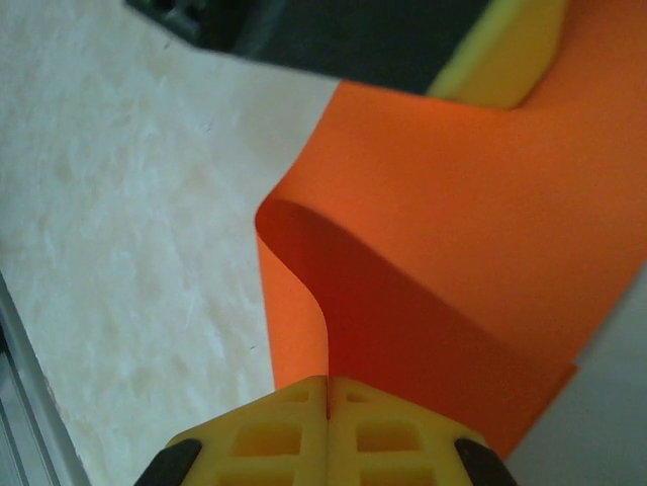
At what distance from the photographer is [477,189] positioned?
0.333 feet

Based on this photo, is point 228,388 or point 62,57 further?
point 62,57

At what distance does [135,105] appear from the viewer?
201mm

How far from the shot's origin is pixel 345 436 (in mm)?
65

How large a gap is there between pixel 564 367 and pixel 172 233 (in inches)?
5.95

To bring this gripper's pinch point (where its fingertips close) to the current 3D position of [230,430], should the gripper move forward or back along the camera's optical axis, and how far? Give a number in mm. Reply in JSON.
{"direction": "back", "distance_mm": 26}

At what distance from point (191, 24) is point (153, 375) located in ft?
0.49

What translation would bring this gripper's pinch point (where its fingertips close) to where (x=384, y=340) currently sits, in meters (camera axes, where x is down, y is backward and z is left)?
(-0.009, -0.018, -0.016)

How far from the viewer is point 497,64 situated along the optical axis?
0.251 feet

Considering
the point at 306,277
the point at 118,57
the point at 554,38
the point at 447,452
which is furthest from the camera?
the point at 118,57

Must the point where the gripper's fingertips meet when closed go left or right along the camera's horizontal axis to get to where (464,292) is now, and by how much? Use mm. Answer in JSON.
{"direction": "right", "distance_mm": 35}

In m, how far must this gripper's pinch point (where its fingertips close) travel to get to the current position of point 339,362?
0.03

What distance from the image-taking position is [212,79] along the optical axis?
169mm

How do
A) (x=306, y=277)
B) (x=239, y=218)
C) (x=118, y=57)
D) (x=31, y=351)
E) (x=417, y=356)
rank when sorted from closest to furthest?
(x=417, y=356) → (x=306, y=277) → (x=239, y=218) → (x=118, y=57) → (x=31, y=351)

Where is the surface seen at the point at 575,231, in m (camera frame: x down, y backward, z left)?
(-0.004, -0.089, -0.057)

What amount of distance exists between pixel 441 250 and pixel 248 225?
7.4 centimetres

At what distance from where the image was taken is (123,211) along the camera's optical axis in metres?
0.20

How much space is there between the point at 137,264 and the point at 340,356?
0.12 meters

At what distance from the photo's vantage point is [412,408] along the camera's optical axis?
0.07m

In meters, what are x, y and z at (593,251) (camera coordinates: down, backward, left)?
(0.001, -0.087, -0.060)

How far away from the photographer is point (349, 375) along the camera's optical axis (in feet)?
0.38

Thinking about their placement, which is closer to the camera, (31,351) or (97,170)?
(97,170)

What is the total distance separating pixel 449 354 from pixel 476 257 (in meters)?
0.03

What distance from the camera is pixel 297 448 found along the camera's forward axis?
0.07 metres

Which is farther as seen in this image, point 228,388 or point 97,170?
point 97,170

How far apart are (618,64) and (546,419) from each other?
82 mm

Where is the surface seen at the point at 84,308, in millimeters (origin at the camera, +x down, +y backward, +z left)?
(32, -210, 127)
